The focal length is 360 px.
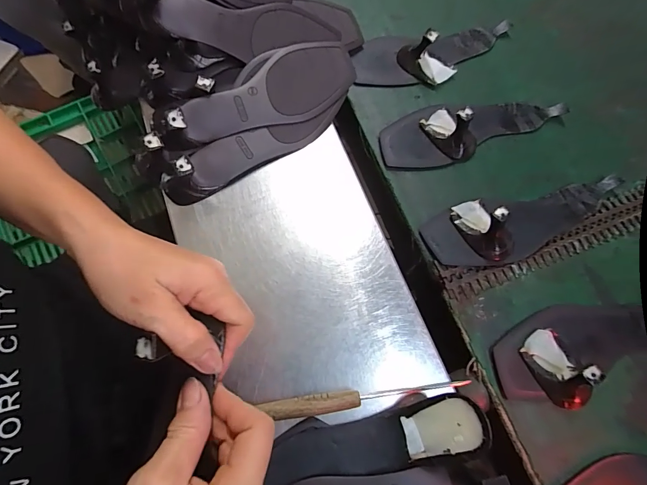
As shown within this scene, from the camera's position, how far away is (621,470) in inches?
12.66

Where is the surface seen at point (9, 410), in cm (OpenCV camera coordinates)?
(-15.6, 8.4, 18.1)

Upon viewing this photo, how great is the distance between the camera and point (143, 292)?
21.8 centimetres

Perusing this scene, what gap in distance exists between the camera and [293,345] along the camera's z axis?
0.329m

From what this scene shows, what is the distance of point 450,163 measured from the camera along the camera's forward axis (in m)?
0.421

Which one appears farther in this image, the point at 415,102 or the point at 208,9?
the point at 415,102

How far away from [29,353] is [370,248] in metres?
0.273

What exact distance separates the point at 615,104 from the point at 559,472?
436 millimetres

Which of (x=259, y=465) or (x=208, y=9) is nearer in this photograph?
(x=259, y=465)

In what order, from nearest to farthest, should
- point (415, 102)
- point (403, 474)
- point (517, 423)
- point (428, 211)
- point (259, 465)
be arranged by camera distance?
1. point (259, 465)
2. point (403, 474)
3. point (517, 423)
4. point (428, 211)
5. point (415, 102)

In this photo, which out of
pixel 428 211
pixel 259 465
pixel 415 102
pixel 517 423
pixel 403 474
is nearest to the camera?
pixel 259 465

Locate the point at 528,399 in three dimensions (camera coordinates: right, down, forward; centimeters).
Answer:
(19.0, 14.6, 33.7)

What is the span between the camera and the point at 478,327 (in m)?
0.360

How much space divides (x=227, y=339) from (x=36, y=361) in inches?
4.04

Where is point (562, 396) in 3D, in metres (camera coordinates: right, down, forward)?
(0.217, 0.140, 0.329)

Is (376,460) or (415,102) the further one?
(415,102)

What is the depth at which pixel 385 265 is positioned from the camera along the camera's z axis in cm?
36.1

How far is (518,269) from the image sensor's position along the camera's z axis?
0.379m

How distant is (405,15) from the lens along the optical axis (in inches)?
19.48

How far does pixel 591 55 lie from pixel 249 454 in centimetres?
61.3

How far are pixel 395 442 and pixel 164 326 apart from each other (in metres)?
0.205

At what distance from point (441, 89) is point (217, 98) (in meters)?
0.274

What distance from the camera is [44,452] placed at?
18.9cm
